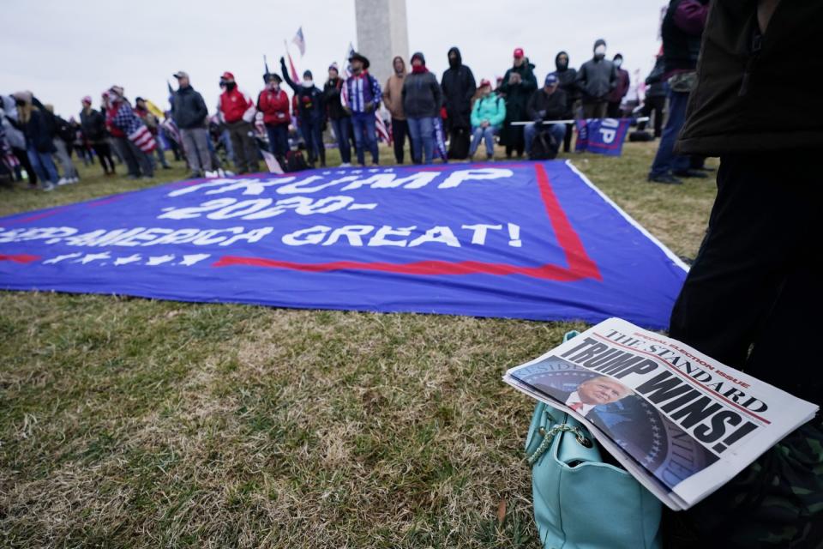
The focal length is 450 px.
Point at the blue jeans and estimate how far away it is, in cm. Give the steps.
Position in the image: (669, 138)
Edge pixels: (664, 174), (680, 92)
Span in the image = sqrt((680 - 664)^2 + (174 - 92)^2) = 84 px
True span ≈ 93.1 cm
Depth = focal length * true span / span in the image = 450 * 93.1 / 84 = 498.8 cm
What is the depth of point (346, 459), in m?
2.183
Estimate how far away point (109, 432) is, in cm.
233.4
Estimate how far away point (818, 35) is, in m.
1.732
